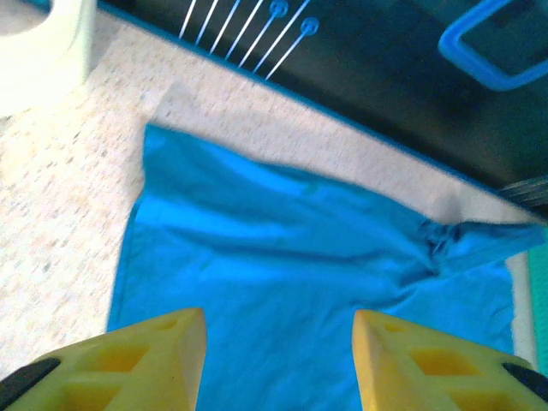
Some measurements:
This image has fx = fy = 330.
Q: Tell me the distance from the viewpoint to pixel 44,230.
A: approximately 10.3 inches
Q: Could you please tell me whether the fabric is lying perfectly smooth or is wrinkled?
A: Wrinkled, with some folds
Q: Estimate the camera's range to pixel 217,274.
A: approximately 12.6 inches
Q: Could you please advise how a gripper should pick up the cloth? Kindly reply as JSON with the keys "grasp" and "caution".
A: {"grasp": "Pinch a raised fold or a free edge of the cloth between the fingers, then lift slowly.", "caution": "Avoid pressing hard into the surface underneath or catching nearby items."}
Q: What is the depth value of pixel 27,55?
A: approximately 8.5 inches
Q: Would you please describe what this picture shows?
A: A blue cloth lies on a pale speckled surface in front of two yellowish gripper fingers, with a dark object with a blue edge behind it and part of a white object at the upper left.
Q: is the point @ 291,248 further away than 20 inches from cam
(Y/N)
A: N
